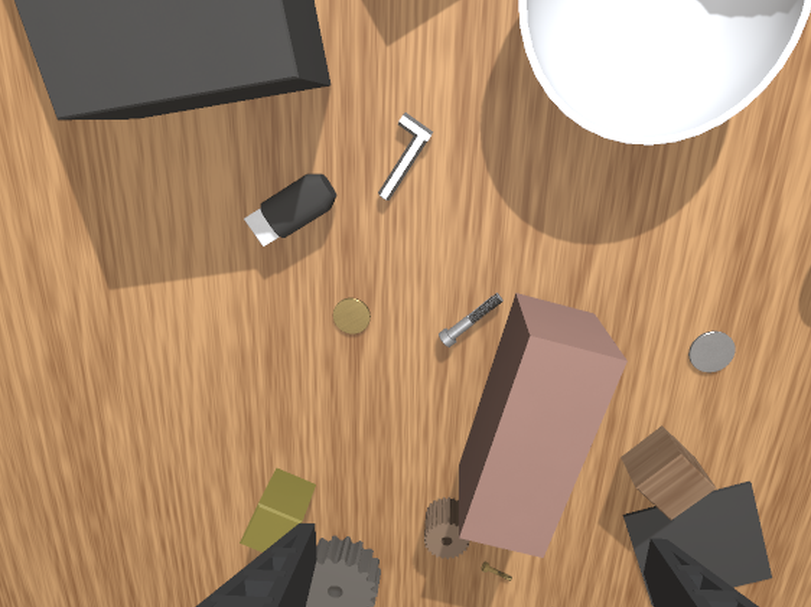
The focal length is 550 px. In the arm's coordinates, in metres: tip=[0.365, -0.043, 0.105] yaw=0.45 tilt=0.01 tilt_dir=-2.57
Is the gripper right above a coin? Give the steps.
Coin: pixel (351, 316)
Spot straight below the gripper: (466, 293)
Gap right in the image ≈ -0.059 m
Gap up in the image ≈ -0.014 m
Image right, in the arm's axes = (cos(yaw), sin(yaw)) = (cos(0.45), sin(0.45)) = (0.900, 0.435)
Image up, in the arm's axes = (-sin(yaw), cos(yaw)) = (-0.435, 0.900)
Move = gap right × image right + gap up × image up = -0.059 × (0.900, 0.435) + (-0.014) × (-0.435, 0.900) = (-0.047, -0.038) m
Goal = tip + move = (0.365, -0.043) + (-0.047, -0.038) = (0.318, -0.081) m
Length of the move = √((-0.047)² + (-0.038)²) = 0.060 m
Lined up (within 0.02 m)? 0.060 ≥ 0.02, so no
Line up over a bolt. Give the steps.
Bolt: pixel (469, 320)
Spot straight below the gripper: (466, 293)
Gap right in the image ≈ 0.002 m
Gap up in the image ≈ -0.011 m
Image right, in the arm's axes = (cos(yaw), sin(yaw)) = (cos(0.45), sin(0.45)) = (0.900, 0.435)
Image up, in the arm's axes = (-sin(yaw), cos(yaw)) = (-0.435, 0.900)
Move = gap right × image right + gap up × image up = 0.002 × (0.900, 0.435) + (-0.011) × (-0.435, 0.900) = (0.007, -0.009) m
Goal = tip + move = (0.365, -0.043) + (0.007, -0.009) = (0.372, -0.052) m
Length of the move = √(0.007² + (-0.009)²) = 0.011 m
Lined up before moving (within 0.02 m)? 0.011 < 0.02, so yes
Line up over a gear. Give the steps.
Gear: pixel (443, 529)
Spot straight below the gripper: (466, 293)
Gap right in the image ≈ -0.006 m
Gap up in the image ≈ -0.130 m
Image right, in the arm's axes = (cos(yaw), sin(yaw)) = (cos(0.45), sin(0.45)) = (0.900, 0.435)
Image up, in the arm's axes = (-sin(yaw), cos(yaw)) = (-0.435, 0.900)
Move = gap right × image right + gap up × image up = -0.006 × (0.900, 0.435) + (-0.130) × (-0.435, 0.900) = (0.051, -0.120) m
Goal = tip + move = (0.365, -0.043) + (0.051, -0.120) = (0.416, -0.163) m
Length of the move = √(0.051² + (-0.120)²) = 0.130 m
Lined up before moving (within 0.02 m)? 0.130 ≥ 0.02, so no
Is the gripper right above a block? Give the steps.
Block: pixel (534, 424)
Spot straight below the gripper: (466, 293)
Gap right in the image ≈ 0.031 m
Gap up in the image ≈ -0.039 m
Image right, in the arm's axes = (cos(yaw), sin(yaw)) = (cos(0.45), sin(0.45)) = (0.900, 0.435)
Image up, in the arm's axes = (-sin(yaw), cos(yaw)) = (-0.435, 0.900)
Move = gap right × image right + gap up × image up = 0.031 × (0.900, 0.435) + (-0.039) × (-0.435, 0.900) = (0.045, -0.022) m
Goal = tip + move = (0.365, -0.043) + (0.045, -0.022) = (0.410, -0.065) m
Length of the move = √(0.045² + (-0.022)²) = 0.050 m
Lined up (within 0.02 m)? 0.050 ≥ 0.02, so no
